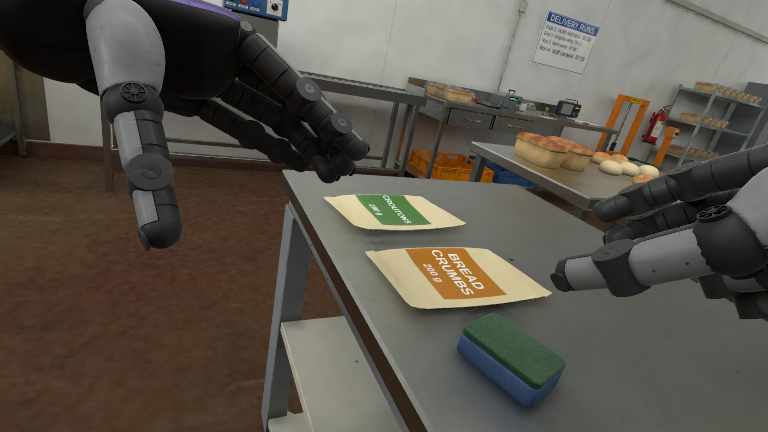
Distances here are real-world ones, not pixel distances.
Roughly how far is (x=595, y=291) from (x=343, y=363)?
0.53 m

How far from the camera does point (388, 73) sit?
3.56 meters

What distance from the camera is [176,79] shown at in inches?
15.23

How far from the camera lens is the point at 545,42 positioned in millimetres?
4070

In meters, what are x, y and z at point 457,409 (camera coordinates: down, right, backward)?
(0.178, 0.068, -0.369)

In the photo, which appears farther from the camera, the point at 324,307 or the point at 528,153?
the point at 324,307

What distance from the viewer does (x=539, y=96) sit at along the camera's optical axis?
14.255ft

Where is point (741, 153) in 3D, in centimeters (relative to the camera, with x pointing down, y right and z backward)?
(-5.0, 28.8, -32.2)

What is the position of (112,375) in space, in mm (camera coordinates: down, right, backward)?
(533, -907, -1336)

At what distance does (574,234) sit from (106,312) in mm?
1715

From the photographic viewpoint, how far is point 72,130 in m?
2.82

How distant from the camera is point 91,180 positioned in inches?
103.77

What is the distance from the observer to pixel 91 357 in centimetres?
138.4

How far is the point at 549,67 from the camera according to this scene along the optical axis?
13.884 feet

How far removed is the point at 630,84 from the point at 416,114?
128.52 inches

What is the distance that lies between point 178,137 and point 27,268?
1614mm

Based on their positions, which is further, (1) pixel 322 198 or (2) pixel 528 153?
(2) pixel 528 153

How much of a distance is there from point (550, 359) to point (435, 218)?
39.3cm

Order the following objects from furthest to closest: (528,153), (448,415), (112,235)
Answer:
(112,235) → (528,153) → (448,415)

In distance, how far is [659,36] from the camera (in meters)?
4.67

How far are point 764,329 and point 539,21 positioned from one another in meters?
4.02

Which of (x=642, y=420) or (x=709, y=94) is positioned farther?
(x=709, y=94)

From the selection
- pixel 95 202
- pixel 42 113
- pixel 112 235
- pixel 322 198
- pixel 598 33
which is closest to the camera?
pixel 322 198
